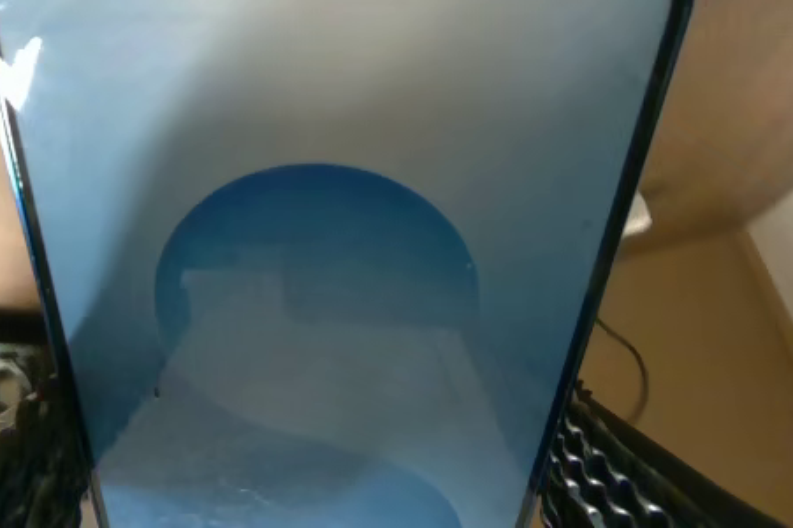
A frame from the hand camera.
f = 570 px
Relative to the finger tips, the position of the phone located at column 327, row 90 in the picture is higher.
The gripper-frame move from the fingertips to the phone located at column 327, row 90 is 1 mm to the right, 56 mm up and 5 mm back.
